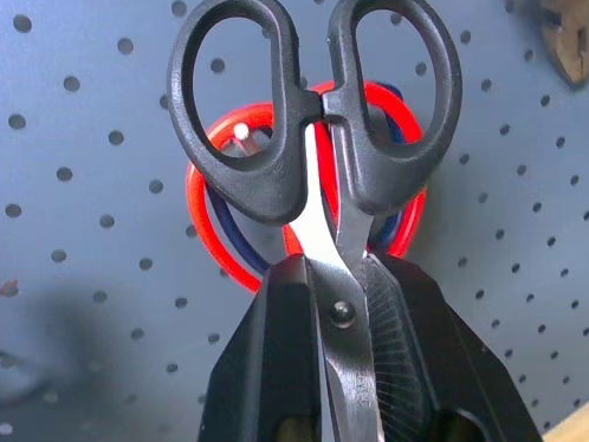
### From the camera's point of view, is the small black-handled scissors @ (319,103) or the spot at (290,326) farther away?
The small black-handled scissors @ (319,103).

### Is the separation between the spot at (30,219) and the camera under 10 inches? (yes/no)
Yes.

### Is the separation between the spot at (290,266) and the camera under 5 inches? (yes/no)
Yes.

### How much greater is the camera distance to the spot at (518,225) than to the spot at (94,268)? No need to be exact.
2 inches.

### Work out how far the spot at (570,150) is from the camera's viewpoint. No need to be exact.
10 inches.

### In three-dimensional space, how far apart are the spot at (518,225) and the small black-handled scissors @ (319,103)? No need to be exact.
8 inches.

### Is the spot at (466,377) less than 5 inches away from where the picture was taken? (yes/no)
Yes.

### How distant is the spot at (290,266) from the spot at (290,326)? No need to be exact.
1 inch.

